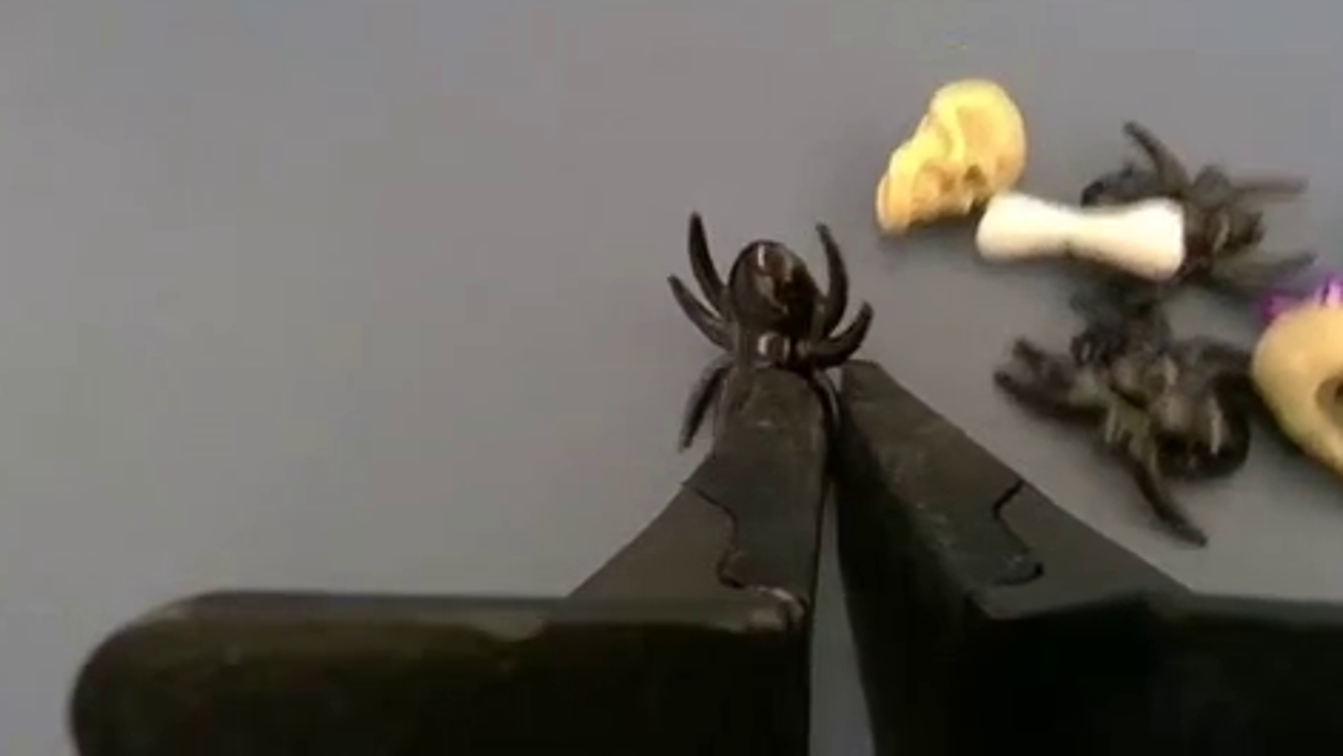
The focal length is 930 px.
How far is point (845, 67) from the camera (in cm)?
14.3
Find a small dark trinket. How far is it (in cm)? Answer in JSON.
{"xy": [1159, 386], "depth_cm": 10.9}
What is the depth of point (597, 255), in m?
0.13
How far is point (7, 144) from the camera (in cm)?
14.9
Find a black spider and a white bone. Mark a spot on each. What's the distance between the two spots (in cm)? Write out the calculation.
Black spider: at (771, 318), depth ≈ 11.6 cm
White bone: at (1127, 238), depth ≈ 11.7 cm
Offset across the image ≈ 4.6 cm
Depth offset = 11.7 - 11.6 = 0.1 cm
Straight-line distance = sqrt(offset across the image^2 + depth offset^2) = sqrt(4.6^2 + 0.1^2) = 4.6 cm
